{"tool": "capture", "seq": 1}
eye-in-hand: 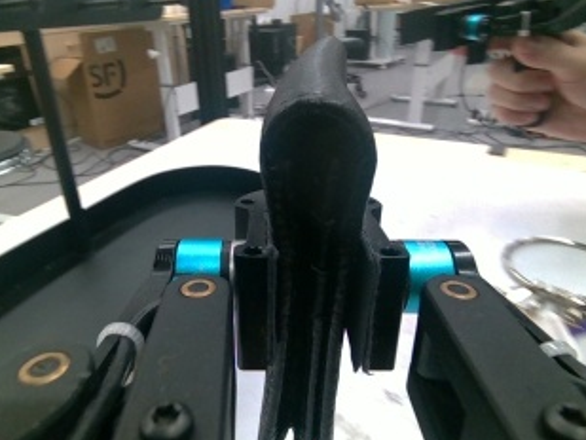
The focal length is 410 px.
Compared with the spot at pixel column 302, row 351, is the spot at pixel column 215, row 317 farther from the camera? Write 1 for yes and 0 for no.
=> 0
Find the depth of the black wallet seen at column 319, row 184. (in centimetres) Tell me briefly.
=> 7.0 cm.
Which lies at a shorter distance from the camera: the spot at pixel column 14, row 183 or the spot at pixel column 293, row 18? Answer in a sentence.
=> The spot at pixel column 14, row 183 sits closer.
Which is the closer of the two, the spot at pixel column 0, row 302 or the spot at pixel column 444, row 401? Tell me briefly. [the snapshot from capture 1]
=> The spot at pixel column 444, row 401.
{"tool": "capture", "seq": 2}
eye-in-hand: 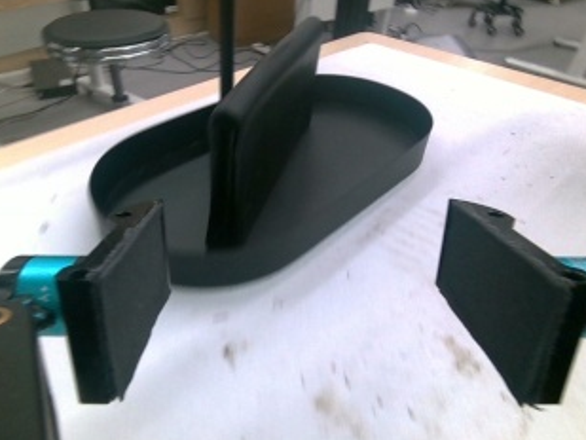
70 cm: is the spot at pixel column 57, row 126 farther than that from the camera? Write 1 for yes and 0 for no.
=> 1
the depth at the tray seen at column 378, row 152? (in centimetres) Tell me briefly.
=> Around 36.0 cm.
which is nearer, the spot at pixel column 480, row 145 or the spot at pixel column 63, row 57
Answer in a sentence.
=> That's the spot at pixel column 480, row 145.
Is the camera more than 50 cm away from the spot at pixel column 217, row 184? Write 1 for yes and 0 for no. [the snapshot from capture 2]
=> 0
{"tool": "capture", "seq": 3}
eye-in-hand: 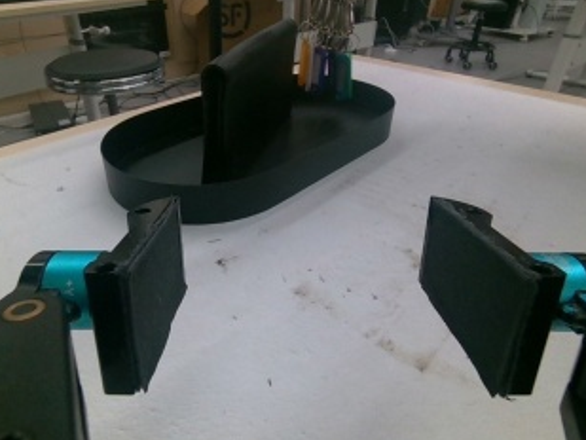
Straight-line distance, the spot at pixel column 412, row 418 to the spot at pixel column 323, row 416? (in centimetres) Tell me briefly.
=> Just about 3.6 cm.
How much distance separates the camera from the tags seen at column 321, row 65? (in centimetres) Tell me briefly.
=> 42.9 cm from the camera.
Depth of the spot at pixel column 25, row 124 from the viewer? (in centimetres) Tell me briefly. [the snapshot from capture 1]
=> 249.3 cm.
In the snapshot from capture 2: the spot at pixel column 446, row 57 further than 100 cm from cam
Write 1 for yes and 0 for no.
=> 0
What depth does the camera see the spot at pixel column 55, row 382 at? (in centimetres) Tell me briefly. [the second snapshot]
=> Close to 18.1 cm.
